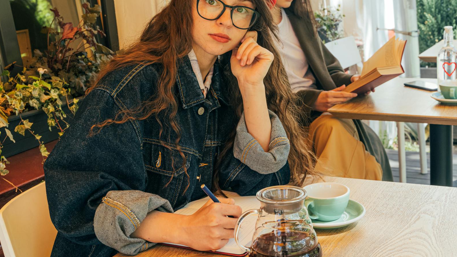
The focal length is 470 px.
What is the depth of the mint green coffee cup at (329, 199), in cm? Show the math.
Edge pixels: (304, 202), (348, 202)
True size ≈ 9.2 cm
Size in the image = 348 - 304 = 44 px
Depth = focal length * true size / size in the image = 470 * 9.2 / 44 = 98.3 cm
